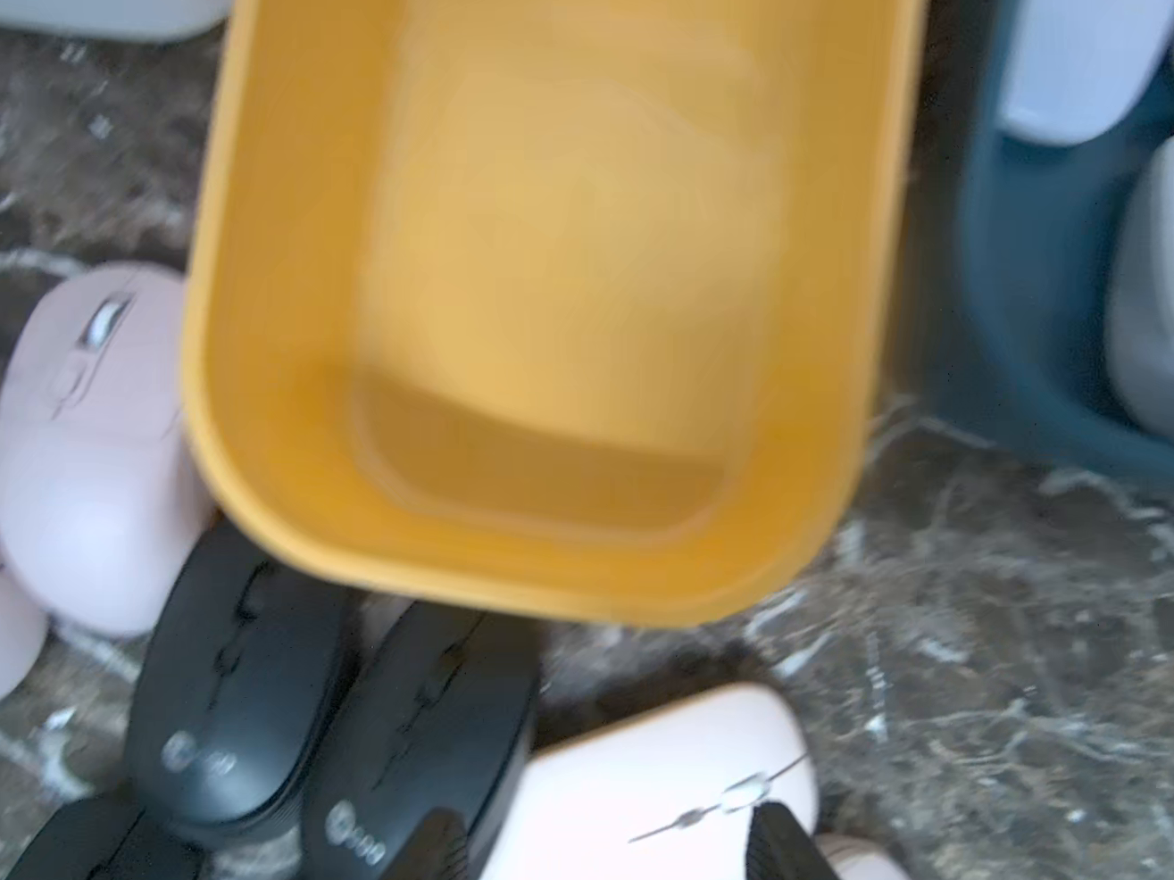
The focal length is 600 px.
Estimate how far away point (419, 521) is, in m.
0.19
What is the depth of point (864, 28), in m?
0.16
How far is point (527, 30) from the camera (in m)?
0.21
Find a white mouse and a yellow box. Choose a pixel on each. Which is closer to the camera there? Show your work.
White mouse: at (619, 853), depth ≈ 17.8 cm
Yellow box: at (553, 199), depth ≈ 20.7 cm
Comparison: 17.8 < 20.7
Answer: white mouse
